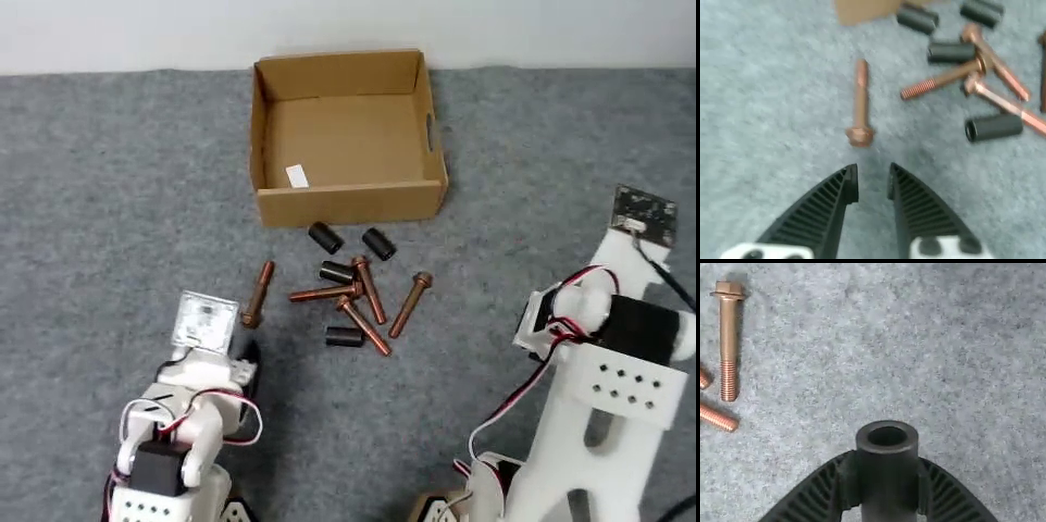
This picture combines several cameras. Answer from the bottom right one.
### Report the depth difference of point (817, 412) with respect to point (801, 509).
6.1 inches.

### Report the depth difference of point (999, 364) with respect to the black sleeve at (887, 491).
4.6 inches.

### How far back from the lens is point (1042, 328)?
9.0 inches.

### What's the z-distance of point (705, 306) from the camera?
10.0 inches.

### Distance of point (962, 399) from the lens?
9.5 inches.

